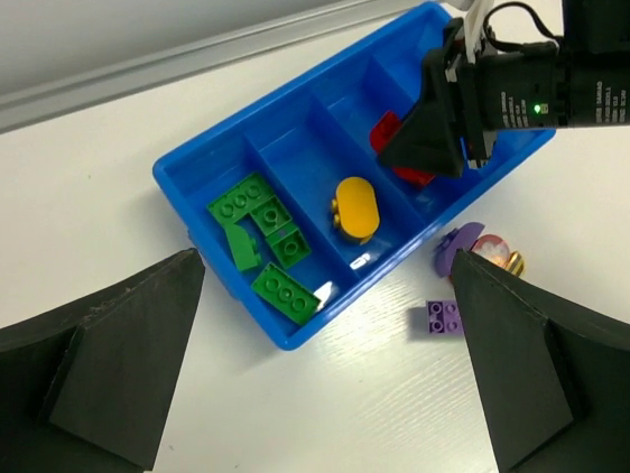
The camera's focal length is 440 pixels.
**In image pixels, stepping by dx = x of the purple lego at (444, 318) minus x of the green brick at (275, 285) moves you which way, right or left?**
right

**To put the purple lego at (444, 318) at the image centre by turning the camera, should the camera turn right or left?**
right

